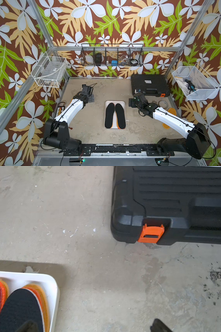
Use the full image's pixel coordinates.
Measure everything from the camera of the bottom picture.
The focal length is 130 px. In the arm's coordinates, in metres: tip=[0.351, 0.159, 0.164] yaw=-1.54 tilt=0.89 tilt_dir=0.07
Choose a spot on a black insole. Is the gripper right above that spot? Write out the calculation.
Black insole: pixel (21, 308)
Spot straight below the gripper: (97, 321)
Error right in the image: about -0.127 m
Error up in the image: about 0.017 m
Image right, in the arm's axes = (cos(yaw), sin(yaw)) = (cos(-1.54), sin(-1.54)) = (0.031, -1.000)
Image up, in the arm's axes = (-sin(yaw), cos(yaw)) = (1.000, 0.031)
Move = error right * image right + error up * image up = -0.127 * (0.031, -1.000) + 0.017 * (1.000, 0.031) = (0.013, 0.128) m
Target = tip + move = (0.351, 0.159) + (0.013, 0.128) = (0.364, 0.287) m
Distance to move = sqrt(0.013^2 + 0.128^2) = 0.129 m
Lined up (within 0.02 m)? 0.129 >= 0.02, so no
